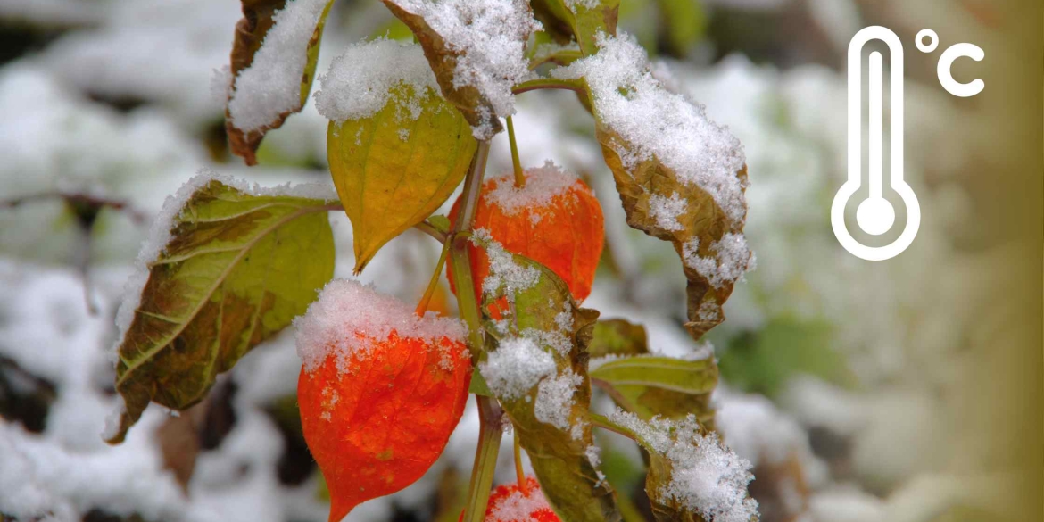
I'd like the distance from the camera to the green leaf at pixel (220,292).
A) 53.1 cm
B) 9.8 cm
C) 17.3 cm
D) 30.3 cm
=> D) 30.3 cm
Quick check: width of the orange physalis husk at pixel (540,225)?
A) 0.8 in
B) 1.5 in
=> B) 1.5 in
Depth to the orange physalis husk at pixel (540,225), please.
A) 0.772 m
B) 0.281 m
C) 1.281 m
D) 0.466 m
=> B) 0.281 m
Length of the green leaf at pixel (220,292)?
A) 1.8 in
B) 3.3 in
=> B) 3.3 in
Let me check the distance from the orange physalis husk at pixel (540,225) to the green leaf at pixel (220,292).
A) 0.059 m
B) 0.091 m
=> B) 0.091 m
